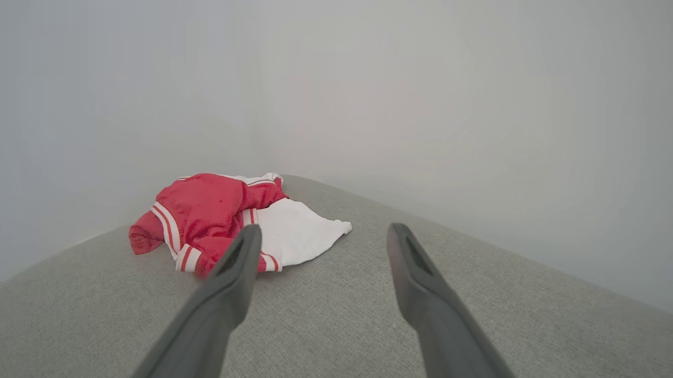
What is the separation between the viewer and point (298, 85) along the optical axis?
2.304 ft

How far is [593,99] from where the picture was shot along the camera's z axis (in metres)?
0.369

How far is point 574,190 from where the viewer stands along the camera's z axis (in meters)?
0.428

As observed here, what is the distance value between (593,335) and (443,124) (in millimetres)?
335

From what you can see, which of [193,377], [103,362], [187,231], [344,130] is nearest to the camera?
[193,377]

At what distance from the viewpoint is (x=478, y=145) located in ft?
1.602

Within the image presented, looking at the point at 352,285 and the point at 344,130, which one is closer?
the point at 352,285

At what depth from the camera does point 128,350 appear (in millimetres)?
257

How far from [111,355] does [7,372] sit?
0.104m

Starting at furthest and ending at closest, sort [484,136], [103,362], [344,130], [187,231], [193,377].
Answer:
[344,130], [484,136], [187,231], [103,362], [193,377]

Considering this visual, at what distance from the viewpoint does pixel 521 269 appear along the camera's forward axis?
34.3cm

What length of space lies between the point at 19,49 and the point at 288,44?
570 millimetres

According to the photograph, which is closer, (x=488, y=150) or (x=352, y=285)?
(x=352, y=285)

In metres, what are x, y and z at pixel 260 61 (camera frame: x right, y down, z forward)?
(-0.194, -0.325, 0.767)

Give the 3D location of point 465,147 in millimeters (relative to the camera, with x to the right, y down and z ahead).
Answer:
(203, -66, 502)

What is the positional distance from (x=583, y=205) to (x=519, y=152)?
0.346 ft

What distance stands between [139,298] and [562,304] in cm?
41.2

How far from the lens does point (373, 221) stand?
1.419ft

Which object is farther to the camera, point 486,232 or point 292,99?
point 292,99

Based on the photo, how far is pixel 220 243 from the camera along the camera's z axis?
0.312m

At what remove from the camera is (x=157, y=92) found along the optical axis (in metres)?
0.793

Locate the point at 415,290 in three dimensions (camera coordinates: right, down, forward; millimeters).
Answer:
(20, 26, 81)

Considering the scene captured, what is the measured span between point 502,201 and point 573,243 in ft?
0.347
